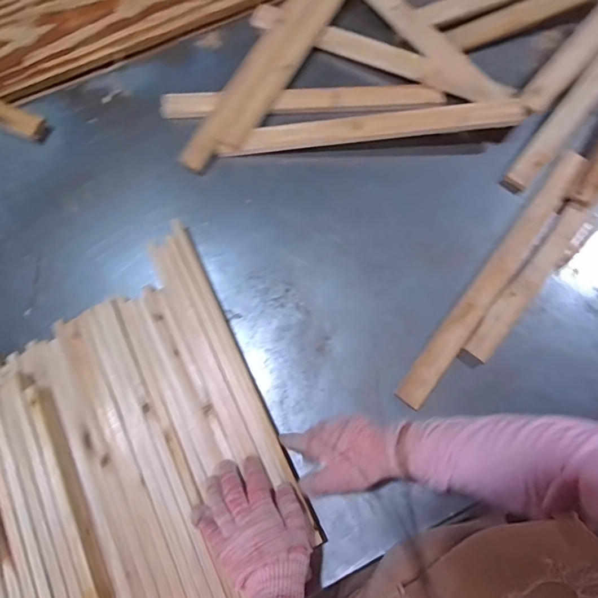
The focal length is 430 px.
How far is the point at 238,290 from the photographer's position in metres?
0.656

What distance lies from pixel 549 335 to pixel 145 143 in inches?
27.65

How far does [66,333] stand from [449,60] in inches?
27.93

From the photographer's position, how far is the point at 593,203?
2.115 feet

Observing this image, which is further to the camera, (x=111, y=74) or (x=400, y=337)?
(x=111, y=74)

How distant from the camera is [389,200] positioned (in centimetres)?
69.9

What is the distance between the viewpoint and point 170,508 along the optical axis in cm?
53.5

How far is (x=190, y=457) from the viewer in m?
0.555

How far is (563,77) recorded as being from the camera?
68.2cm

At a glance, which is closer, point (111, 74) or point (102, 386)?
point (102, 386)

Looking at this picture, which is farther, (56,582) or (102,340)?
(102,340)

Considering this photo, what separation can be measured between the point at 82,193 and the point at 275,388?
442 mm

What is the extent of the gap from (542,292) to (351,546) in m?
0.441

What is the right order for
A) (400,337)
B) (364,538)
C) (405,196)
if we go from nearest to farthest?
(364,538) → (400,337) → (405,196)

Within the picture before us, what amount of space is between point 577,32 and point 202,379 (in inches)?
32.63

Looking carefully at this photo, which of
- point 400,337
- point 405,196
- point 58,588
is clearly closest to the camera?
point 58,588

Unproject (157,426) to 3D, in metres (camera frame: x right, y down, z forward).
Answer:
(-0.186, 0.166, 0.567)

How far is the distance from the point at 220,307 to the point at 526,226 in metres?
0.482

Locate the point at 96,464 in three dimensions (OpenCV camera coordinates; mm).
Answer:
(-256, 209, 550)

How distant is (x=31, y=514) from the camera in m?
0.498

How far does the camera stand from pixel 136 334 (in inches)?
23.78

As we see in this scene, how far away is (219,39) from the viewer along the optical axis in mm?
754

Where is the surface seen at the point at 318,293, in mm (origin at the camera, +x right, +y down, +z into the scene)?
(29, -8, 654)
